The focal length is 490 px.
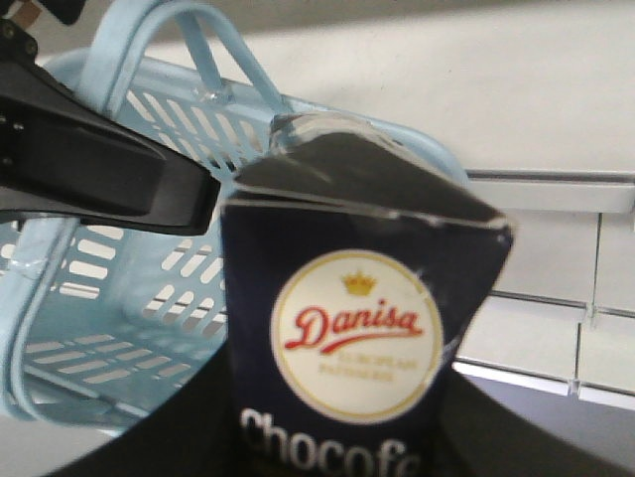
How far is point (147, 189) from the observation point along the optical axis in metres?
0.150

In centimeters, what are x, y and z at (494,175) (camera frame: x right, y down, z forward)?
(11.9, -3.1, 33.3)

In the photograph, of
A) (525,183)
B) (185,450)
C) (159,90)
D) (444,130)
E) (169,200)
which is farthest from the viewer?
(444,130)

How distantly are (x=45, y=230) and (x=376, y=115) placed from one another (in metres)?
0.280

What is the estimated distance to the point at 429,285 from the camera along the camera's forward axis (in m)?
0.068

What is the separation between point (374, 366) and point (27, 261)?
0.437ft

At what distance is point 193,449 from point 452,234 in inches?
1.73

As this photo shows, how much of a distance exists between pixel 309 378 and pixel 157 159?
0.101 meters

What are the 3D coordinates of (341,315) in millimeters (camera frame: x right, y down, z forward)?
(3, 13, 69)

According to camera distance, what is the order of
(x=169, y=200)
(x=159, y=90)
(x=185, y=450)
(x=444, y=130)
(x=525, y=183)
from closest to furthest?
(x=185, y=450)
(x=169, y=200)
(x=159, y=90)
(x=525, y=183)
(x=444, y=130)

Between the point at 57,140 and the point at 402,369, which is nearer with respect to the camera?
the point at 402,369

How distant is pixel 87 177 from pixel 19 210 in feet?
0.078

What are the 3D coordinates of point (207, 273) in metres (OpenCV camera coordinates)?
(-0.089, 0.042, 0.396)

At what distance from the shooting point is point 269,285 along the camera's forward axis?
6.9 centimetres

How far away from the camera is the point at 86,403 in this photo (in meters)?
0.259

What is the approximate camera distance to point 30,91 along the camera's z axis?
14.5 cm

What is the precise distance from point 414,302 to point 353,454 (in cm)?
2.5

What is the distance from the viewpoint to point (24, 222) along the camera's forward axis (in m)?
0.165

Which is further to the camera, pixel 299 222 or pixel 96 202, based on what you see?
pixel 96 202

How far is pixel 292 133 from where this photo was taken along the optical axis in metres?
0.209

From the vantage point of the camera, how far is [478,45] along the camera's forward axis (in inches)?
14.89

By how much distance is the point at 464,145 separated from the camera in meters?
0.347

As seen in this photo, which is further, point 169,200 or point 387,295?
point 169,200
